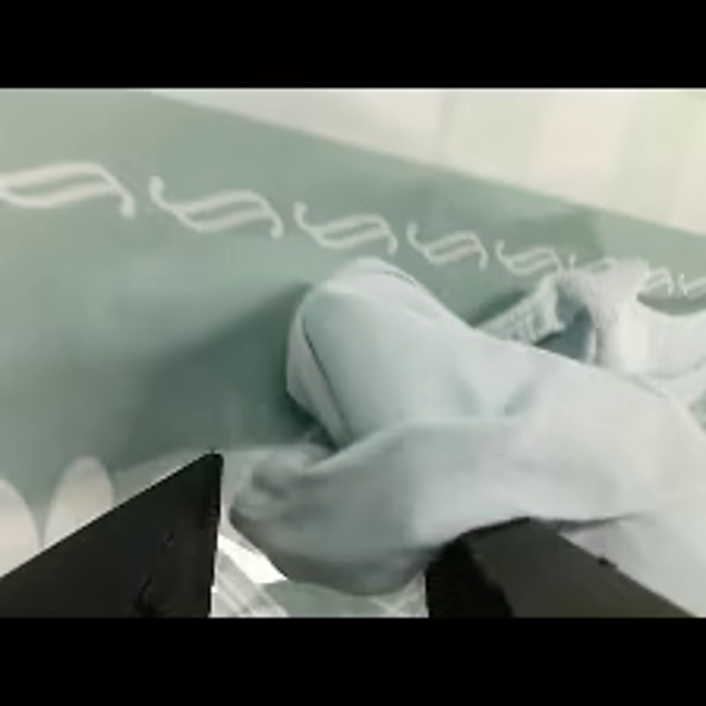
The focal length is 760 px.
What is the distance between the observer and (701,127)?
0.247 metres

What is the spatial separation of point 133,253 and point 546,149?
12.0 cm

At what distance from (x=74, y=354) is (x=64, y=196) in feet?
0.101

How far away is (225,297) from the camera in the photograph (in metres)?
0.165

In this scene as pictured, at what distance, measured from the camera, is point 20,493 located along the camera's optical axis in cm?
15.2

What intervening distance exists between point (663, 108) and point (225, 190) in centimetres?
15.1

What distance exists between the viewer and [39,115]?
132 mm

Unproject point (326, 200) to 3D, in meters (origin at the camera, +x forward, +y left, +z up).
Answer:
(0.172, 0.001, 0.038)

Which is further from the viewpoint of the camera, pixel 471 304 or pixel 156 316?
pixel 471 304

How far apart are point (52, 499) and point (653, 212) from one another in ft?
0.664

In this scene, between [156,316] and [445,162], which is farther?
[445,162]

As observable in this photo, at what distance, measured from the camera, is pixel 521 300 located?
22.2 cm

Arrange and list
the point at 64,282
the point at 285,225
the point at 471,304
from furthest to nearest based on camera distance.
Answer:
1. the point at 471,304
2. the point at 285,225
3. the point at 64,282

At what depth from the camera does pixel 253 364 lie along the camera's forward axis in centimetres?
17.5

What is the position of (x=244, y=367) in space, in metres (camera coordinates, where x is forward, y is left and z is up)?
(0.174, 0.019, 0.000)

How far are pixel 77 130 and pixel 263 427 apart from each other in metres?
0.079

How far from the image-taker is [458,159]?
0.191m

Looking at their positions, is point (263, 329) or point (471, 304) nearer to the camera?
point (263, 329)

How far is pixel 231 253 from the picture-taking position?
163 millimetres

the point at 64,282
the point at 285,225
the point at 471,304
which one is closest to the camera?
the point at 64,282

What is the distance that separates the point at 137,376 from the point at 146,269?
23 mm

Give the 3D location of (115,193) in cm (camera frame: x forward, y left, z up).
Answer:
(14.4, 4.1, 3.3)

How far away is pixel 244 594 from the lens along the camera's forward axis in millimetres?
194
